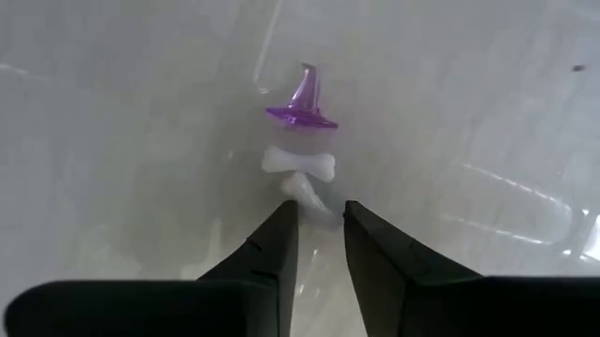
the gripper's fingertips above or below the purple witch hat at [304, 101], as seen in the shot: Below.
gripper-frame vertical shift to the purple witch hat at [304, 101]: Up 4.0 cm.
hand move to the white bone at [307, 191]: Left 0.8 cm, up 0.9 cm, forward 0.6 cm.
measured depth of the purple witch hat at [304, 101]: 10.7 cm.
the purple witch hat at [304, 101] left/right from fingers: Left 0.9 cm.
